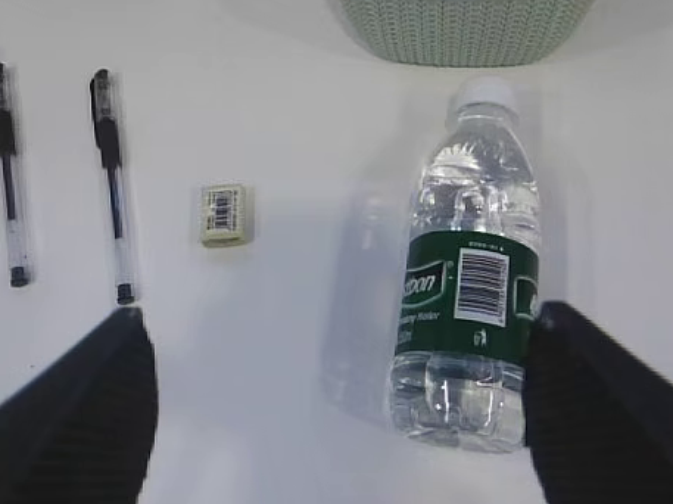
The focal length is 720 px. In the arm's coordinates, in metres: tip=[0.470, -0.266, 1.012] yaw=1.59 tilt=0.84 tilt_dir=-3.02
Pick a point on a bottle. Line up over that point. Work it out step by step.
Bottle: pixel (470, 276)
Going straight down, the gripper lands at: (386, 428)
Gap right in the image ~ 0.040 m
Gap up in the image ~ 0.055 m
Image right, in the arm's axes = (cos(yaw), sin(yaw)) = (cos(1.59), sin(1.59)) = (-0.019, 1.000)
Image up, in the arm's axes = (-sin(yaw), cos(yaw)) = (-1.000, -0.019)
Move = gap right * image right + gap up * image up = 0.040 * (-0.019, 1.000) + 0.055 * (-1.000, -0.019) = (-0.056, 0.039) m
New position = tip + move = (0.470, -0.266) + (-0.056, 0.039) = (0.414, -0.227) m
Length of the move = sqrt((-0.056)**2 + 0.039**2) = 0.068 m
Lined up before moving (within 0.02 m)? 0.068 >= 0.02, so no
